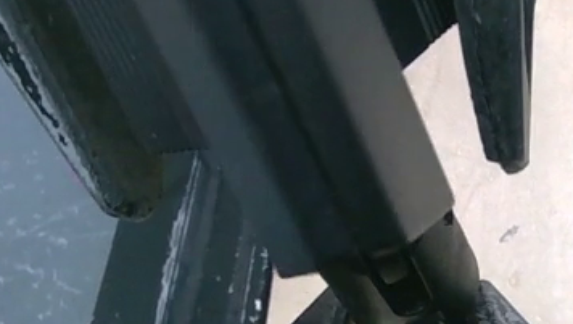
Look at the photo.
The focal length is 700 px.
Let me know the depth of the surface at (284, 55). Tell me briefly.
=> Measured from the camera, the surface at (284, 55) is 0.081 m away.
i need the depth for the surface at (126, 263)
Tell me briefly.
=> In camera coordinates, the surface at (126, 263) has a depth of 0.465 m.
Distance of the surface at (543, 173) from the lens? Tell me briefly.
=> The surface at (543, 173) lies at roughly 0.379 m from the camera.
What's the camera's distance to the surface at (364, 87)? Tell me briefly.
=> From where the picture was taken, the surface at (364, 87) is about 0.087 m away.
What's the depth to the surface at (20, 41)? Tell me briefly.
=> The depth of the surface at (20, 41) is 0.111 m.
I'd like to know the distance between the surface at (126, 263) and the surface at (121, 121). Tell me briefly.
=> Straight-line distance, the surface at (126, 263) to the surface at (121, 121): 0.356 m.
Compute the norm of the vector from the surface at (374, 292) to the surface at (364, 87). Tell me briefly.
=> The distance of the surface at (374, 292) from the surface at (364, 87) is about 0.035 m.
Length of the straight line joining the surface at (284, 55) and the surface at (543, 173)? Tell me briefly.
=> The straight-line distance between the surface at (284, 55) and the surface at (543, 173) is 0.332 m.
